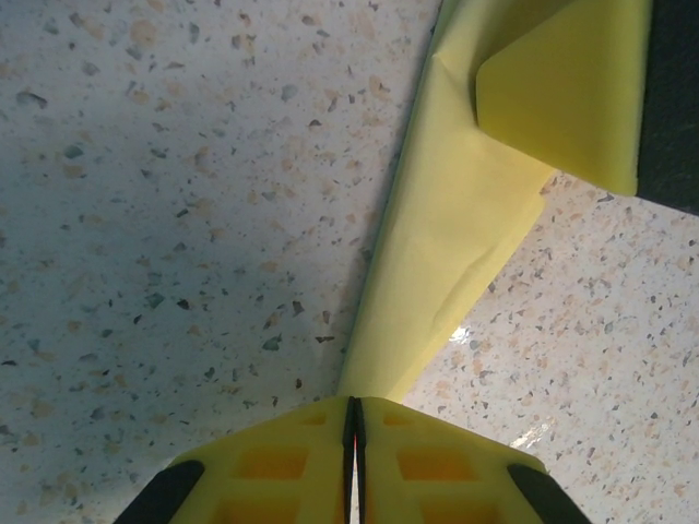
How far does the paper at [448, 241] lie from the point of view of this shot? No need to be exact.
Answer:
10 centimetres.
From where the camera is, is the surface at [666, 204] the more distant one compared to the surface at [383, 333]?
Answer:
No.
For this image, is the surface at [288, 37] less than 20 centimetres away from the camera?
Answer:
Yes.
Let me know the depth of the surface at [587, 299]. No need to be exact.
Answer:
12 centimetres.
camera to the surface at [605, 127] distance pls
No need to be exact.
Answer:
7 centimetres.
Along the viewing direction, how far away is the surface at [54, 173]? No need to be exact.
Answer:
8 centimetres.
